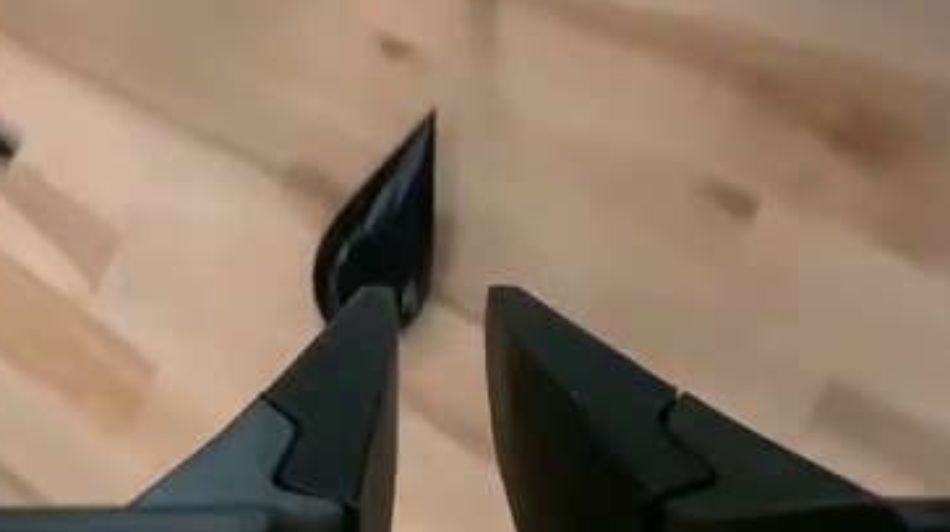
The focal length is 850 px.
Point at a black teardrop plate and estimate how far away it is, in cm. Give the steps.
Position in the image: (377, 241)
Opposite edges: (338, 214), (435, 221)
Span in pixels = sqrt((435 - 338)^2 + (221 - 214)^2) = 97 px
Real span: about 4.0 cm
Distance = focal length * real span / span in pixels = 850 * 4.0 / 97 = 35.1 cm
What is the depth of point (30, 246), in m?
0.422
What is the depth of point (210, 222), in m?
0.383
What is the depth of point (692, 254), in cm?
30.3
